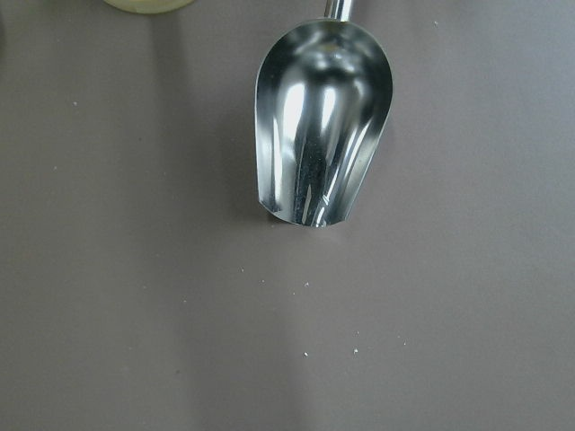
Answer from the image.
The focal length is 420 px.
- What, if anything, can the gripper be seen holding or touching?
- No gripper fingers are clearly visible, so nothing can be seen being held or touched by them.
- Work out how far the metal scoop at pixel [323, 125] is from the camera's viewpoint.
- 0.307 metres
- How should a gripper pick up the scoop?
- Grasp it by its handle and keep it level so that anything inside doesn't spill.
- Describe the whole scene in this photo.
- A shiny metal scoop lies on a plain grey-brown surface, with its handle running off the top of the view. Part of a pale yellowish round-edged object shows at the top left, and a few tiny light specks are scattered on the surface.
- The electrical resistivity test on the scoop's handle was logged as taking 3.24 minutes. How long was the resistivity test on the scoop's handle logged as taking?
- 3.24 minutes
